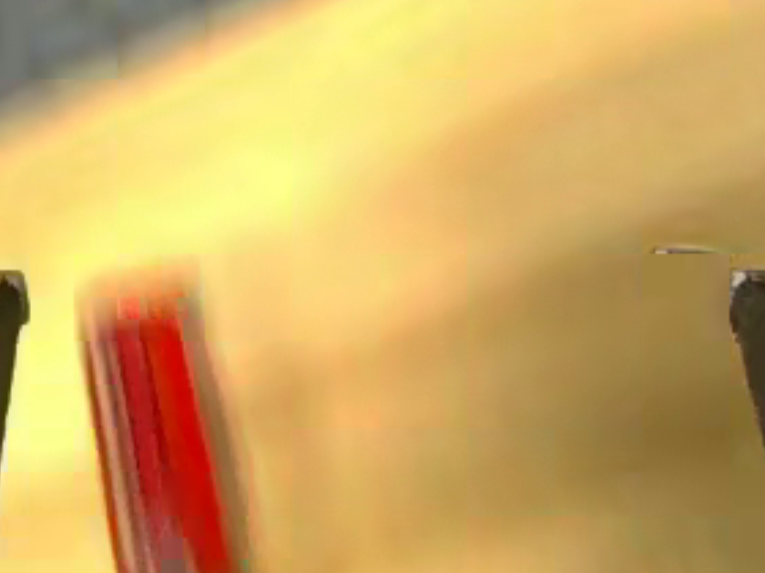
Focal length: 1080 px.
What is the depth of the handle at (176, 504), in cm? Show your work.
Physical size ≈ 2.6 cm
Edges: (106, 516), (238, 494)
Size in pixels = √((238 - 106)² + (516 - 494)²) = 134 px
Depth = focal length × physical size / size in pixels = 1080 × 2.6 / 134 = 21.0 cm
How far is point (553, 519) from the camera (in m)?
0.190
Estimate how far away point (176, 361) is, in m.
0.224
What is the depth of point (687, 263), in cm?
20.5
